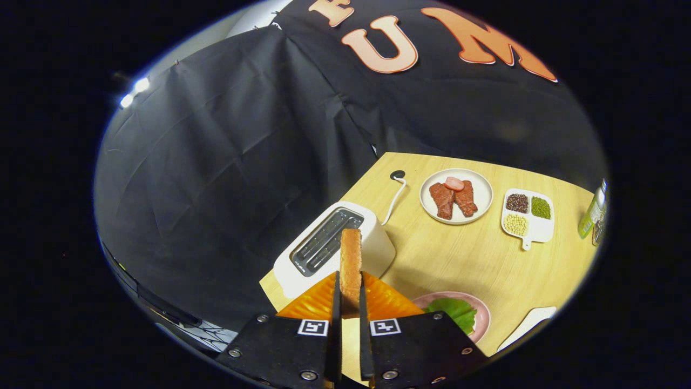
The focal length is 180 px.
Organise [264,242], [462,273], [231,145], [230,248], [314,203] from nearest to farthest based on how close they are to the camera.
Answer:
[462,273] → [231,145] → [230,248] → [264,242] → [314,203]

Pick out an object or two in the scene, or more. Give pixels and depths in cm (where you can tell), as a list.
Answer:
- pale wooden table (464, 253): 31.0 cm
- white two-slot toaster (324, 248): 28.3 cm
- pink plate (482, 316)

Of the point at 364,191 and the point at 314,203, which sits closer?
the point at 364,191

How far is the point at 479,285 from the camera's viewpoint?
23.9 cm

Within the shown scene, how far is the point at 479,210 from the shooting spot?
351 millimetres

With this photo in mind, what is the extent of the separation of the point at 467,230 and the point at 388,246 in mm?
198

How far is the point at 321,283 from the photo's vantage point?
0.114m

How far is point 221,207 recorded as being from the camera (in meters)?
0.645

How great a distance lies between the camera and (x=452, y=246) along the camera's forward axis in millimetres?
338

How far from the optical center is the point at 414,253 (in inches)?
14.63

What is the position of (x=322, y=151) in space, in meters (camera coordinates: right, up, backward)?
(-0.163, 0.337, -0.978)

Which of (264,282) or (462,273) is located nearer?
(462,273)

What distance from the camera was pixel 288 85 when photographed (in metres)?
0.699

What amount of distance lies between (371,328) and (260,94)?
992 millimetres

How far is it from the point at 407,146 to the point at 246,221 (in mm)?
939

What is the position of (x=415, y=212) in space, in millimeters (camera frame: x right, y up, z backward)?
(177, -32, -462)

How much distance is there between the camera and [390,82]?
57.3 cm

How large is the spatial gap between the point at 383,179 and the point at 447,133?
370 mm
